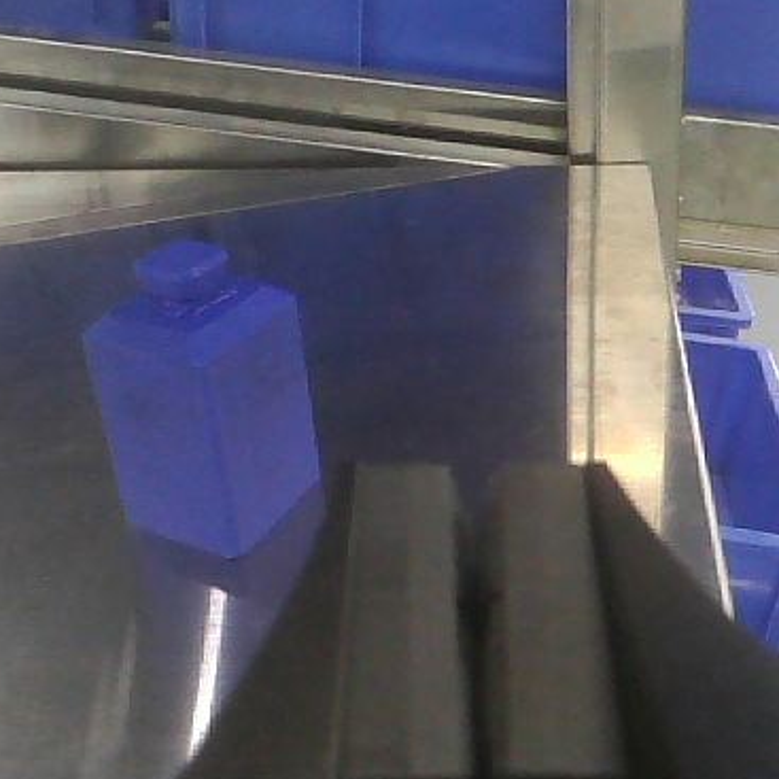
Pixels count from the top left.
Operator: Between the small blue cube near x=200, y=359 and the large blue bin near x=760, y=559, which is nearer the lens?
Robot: The small blue cube.
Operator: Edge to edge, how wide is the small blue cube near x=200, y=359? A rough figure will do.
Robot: ~6 cm.
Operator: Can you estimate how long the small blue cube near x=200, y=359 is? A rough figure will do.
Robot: ~9 cm.
